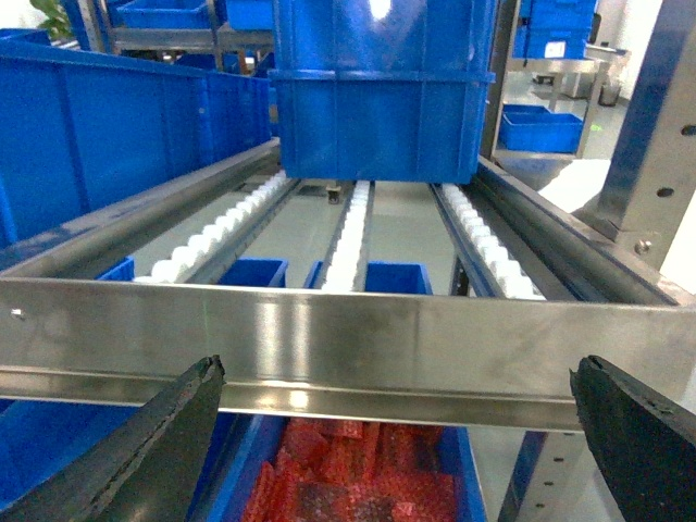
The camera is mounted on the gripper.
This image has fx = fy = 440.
In terms of depth, which comes first from the camera: pixel (46, 369) or pixel (111, 189)? Reply in plain English.
Closer: pixel (46, 369)
Which is nearer to us in this shot, pixel (177, 151) or pixel (234, 101)? Reply in plain English.
Pixel (177, 151) is nearer the lens.
Verify: pixel (620, 211) has smaller depth from the camera than pixel (309, 162).
yep
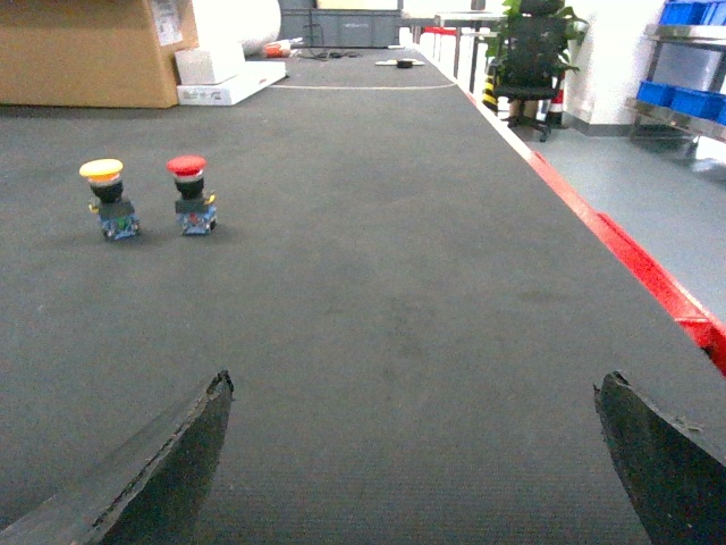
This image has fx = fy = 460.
In terms of depth, which comes first from the camera: pixel (559, 366) or pixel (615, 304)? Reply in plain English.
Closer: pixel (559, 366)
Which is nearer to us in this shot, pixel (467, 260) or pixel (386, 351)? Reply in plain English.
Pixel (386, 351) is nearer the lens.
Verify: pixel (507, 334) has smaller depth from the camera than pixel (644, 435).
nope
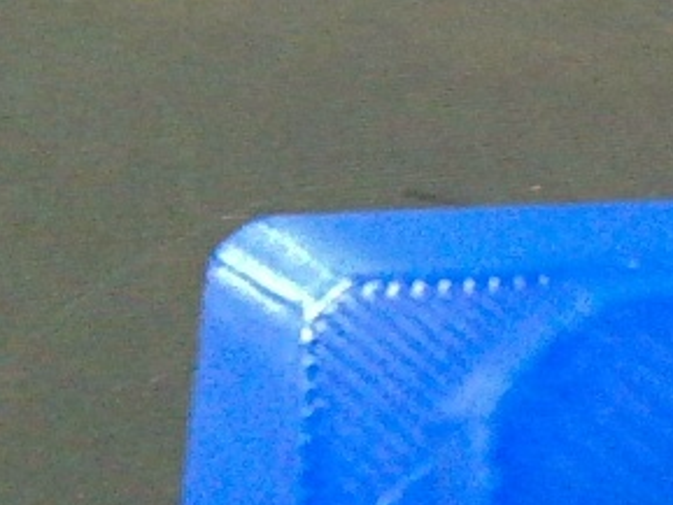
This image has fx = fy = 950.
In terms of depth, which comes first from the camera: pixel (22, 319) or pixel (557, 231)? Reply in plain English.
Closer: pixel (557, 231)
Which is nearer to us in this shot, pixel (236, 40) or pixel (511, 382)? Reply in plain English.
Pixel (511, 382) is nearer the lens.
